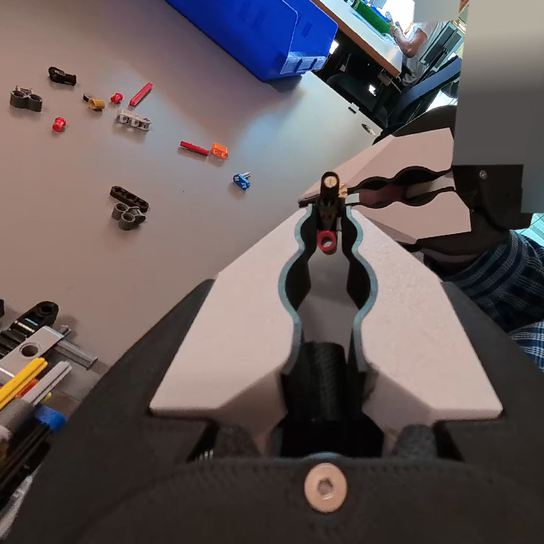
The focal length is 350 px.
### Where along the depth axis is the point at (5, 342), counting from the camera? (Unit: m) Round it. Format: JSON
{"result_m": 0.15}

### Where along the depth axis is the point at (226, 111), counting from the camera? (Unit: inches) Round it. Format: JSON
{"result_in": 15}

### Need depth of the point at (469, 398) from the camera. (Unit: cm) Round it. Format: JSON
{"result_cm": 6}

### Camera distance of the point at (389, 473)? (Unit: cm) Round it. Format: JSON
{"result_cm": 5}

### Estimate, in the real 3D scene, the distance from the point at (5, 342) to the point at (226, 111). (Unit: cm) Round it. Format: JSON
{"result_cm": 32}

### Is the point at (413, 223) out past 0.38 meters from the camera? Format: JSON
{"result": false}

